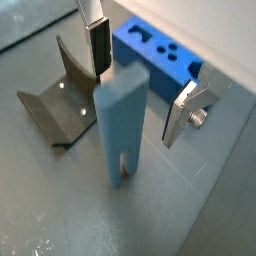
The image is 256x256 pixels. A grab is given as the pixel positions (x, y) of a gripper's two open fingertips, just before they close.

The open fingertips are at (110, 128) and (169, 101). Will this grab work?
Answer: No

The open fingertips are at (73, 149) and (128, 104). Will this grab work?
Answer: No

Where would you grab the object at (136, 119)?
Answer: [[90, 128], [151, 101]]

